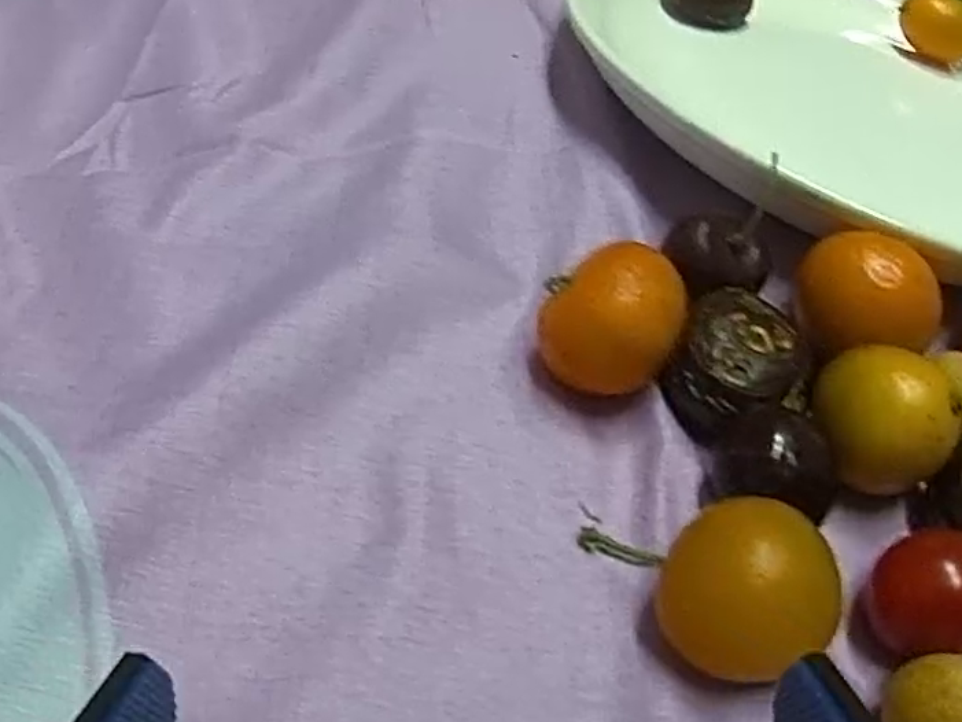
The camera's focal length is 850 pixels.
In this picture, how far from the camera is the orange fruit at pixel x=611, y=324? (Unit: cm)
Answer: About 18.3 centimeters
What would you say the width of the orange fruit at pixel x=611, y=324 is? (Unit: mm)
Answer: About 38 millimeters
